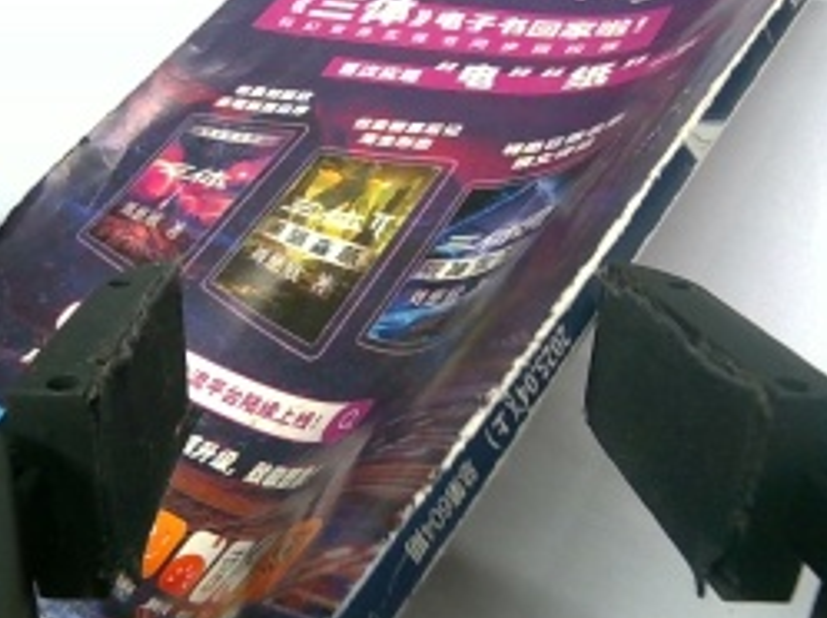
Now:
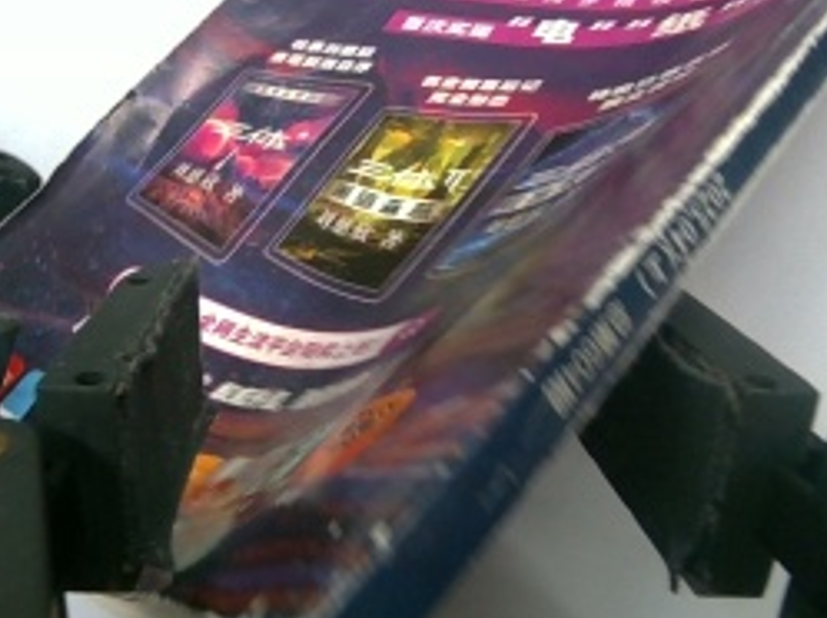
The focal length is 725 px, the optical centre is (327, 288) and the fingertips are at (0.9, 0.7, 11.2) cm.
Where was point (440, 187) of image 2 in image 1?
[366, 231]
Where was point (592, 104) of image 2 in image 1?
[507, 159]
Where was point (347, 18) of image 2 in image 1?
[288, 65]
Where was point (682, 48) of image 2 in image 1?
[587, 107]
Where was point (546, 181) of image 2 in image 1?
[464, 249]
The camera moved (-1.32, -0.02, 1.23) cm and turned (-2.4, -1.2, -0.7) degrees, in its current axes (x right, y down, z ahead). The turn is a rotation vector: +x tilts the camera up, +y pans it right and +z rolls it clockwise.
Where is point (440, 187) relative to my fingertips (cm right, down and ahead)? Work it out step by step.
Match in image 1: (366, 231)
Lens distortion: small
Corrected for the turn = (366, 231) rotated by (2.4, 1.2, 0.7) degrees = (382, 201)
Disparity in x = 382 − 440 = -58 px
Pixels from centre = 382 − 327 = 55 px
Depth = (focal length × move right − pixels from centre × move ahead) ÷ disparity = (725 × (-1.32) − 55 × 1.23) ÷ (-58) = (-957 − 67.65) ÷ (-58) = -1024.65 ÷ (-58) = 17.7 cm
Right of the camera = (x − centre x) × depth ÷ focal length = (440 − 327) × 17.7 ÷ 725 = 2.8 cm
Down from the camera = (y − centre y) × depth ÷ focal length = (187 − 288) × 17.7 ÷ 725 = -2.5 cm
Offset = (right, down, depth) − fingertips = (2.8, -2.5, 17.7) − (0.9, 0.7, 11.2) = (1.9, -3.2, 6.5) cm
Between the fingers? no
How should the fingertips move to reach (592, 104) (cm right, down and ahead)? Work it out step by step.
Match in image 1: (507, 159)
Lens distortion: small
Corrected for the turn = (507, 159) rotated by (2.4, 1.2, 0.7) degrees = (527, 129)
Disparity in x = 527 − 592 = -65 px
Pixels from centre = 527 − 327 = 200 px
Depth = (focal length × move right − pixels from centre × move ahead) ÷ disparity = (725 × (-1.32) − 200 × 1.23) ÷ (-65) = (-957 − 246) ÷ (-65) = -1203 ÷ (-65) = 18.5 cm
Right of the camera = (x − centre x) × depth ÷ focal length = (592 − 327) × 18.5 ÷ 725 = 6.8 cm
Down from the camera = (y − centre y) × depth ÷ focal length = (104 − 288) × 18.5 ÷ 725 = -4.7 cm
Offset = (right, down, depth) − fingertips = (6.8, -4.7, 18.5) − (0.9, 0.7, 11.2) = (5.9, -5.4, 7.3) cm
Between the fingers? no
